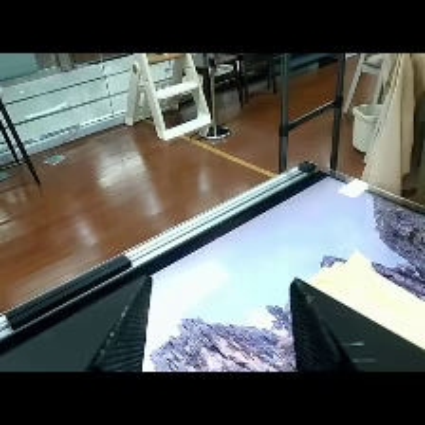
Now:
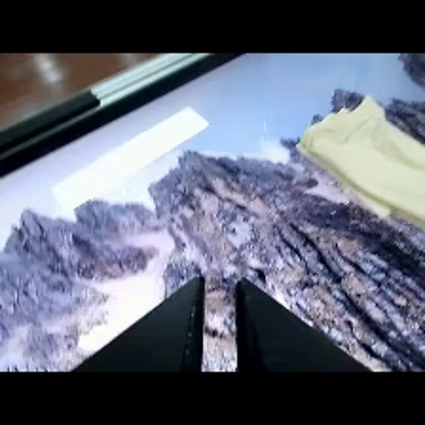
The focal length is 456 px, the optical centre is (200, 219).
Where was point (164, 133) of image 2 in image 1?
[175, 300]
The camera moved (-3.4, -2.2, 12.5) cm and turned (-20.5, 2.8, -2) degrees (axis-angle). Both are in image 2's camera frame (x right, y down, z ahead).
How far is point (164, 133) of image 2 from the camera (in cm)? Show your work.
Same point in image 1: (175, 300)
Lens distortion: small
Corrected for the turn = (175, 300) rotated by (20.5, -2.8, 2) degrees = (152, 134)
Parallax in x = 152 - 164 = -12 px
Pixels from centre = 152 - 200 = -48 px
Depth = (focal length * move right - pixels from centre * move ahead) / parallax = (456 * (-3.4) - (-48) * 12.5) / (-12) = (-1550.4 - (-600)) / (-12) = -950.4 / (-12) = 79.2 cm
